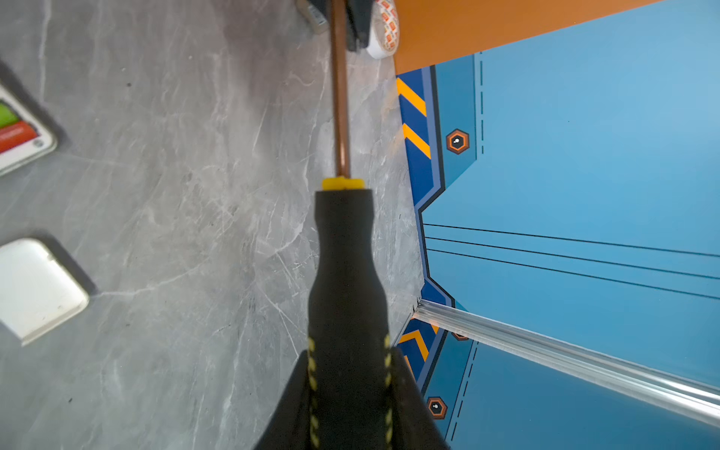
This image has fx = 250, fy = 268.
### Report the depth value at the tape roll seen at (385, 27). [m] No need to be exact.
0.45 metres.

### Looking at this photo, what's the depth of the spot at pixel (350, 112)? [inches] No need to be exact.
16 inches.

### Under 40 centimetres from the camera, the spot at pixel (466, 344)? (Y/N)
N.

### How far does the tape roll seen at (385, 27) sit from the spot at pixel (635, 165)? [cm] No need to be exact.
44 centimetres.

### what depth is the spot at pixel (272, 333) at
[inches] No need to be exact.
13 inches.

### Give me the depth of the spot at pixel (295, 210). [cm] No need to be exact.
33 centimetres.

